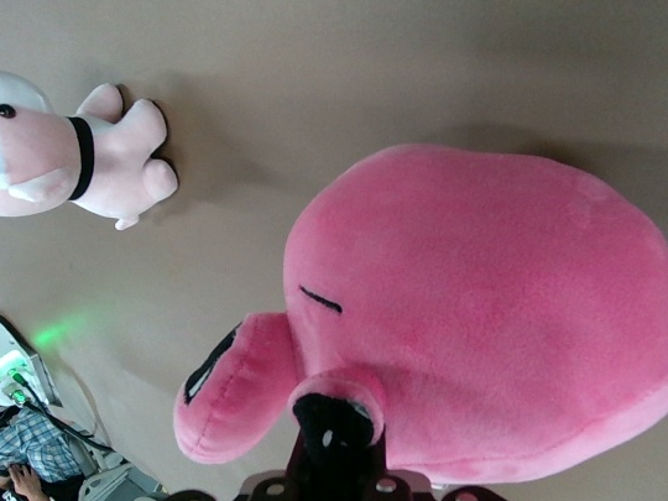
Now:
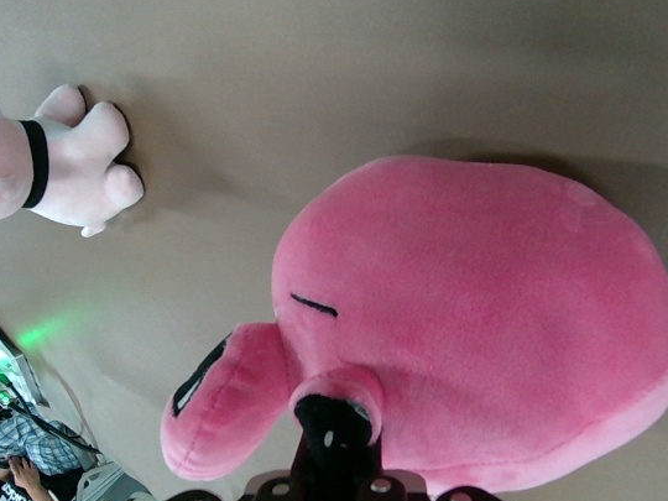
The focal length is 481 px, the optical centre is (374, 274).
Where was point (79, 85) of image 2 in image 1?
[118, 84]
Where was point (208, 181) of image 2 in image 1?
[244, 172]
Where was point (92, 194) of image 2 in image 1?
[131, 187]
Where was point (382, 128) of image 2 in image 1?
[419, 117]
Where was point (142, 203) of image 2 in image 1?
[176, 196]
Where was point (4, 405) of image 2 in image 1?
[19, 404]
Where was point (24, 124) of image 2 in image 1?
[71, 120]
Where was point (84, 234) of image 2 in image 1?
[118, 227]
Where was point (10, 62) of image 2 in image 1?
[48, 64]
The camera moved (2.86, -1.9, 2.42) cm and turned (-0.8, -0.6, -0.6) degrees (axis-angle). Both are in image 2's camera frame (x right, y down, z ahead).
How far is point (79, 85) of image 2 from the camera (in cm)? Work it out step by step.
Match in image 1: (118, 84)
Lens distortion: small
Without the rotation = (118, 84) rotated by (0.8, 0.6, 0.6) degrees = (125, 75)
Shift in x = 125 - 79 = 46 px
Pixels from centre = 125 - 374 = -249 px
Depth = (focal length * move right - pixels from centre * move ahead) / shift = (481 * 2.86 - (-249) * 2.42) / 46 = (1375.66 - (-602.58)) / 46 = 1978.24 / 46 = 43.0 cm
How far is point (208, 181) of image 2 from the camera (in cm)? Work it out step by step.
Match in image 1: (244, 172)
Lens distortion: small
Without the rotation = (244, 172) rotated by (0.8, 0.6, 0.6) degrees = (250, 164)
Shift in x = 250 - 208 = 42 px
Pixels from centre = 250 - 374 = -124 px
Depth = (focal length * move right - pixels from centre * move ahead) / shift = (481 * 2.86 - (-124) * 2.42) / 42 = (1375.66 - (-300.08)) / 42 = 1675.74 / 42 = 39.9 cm
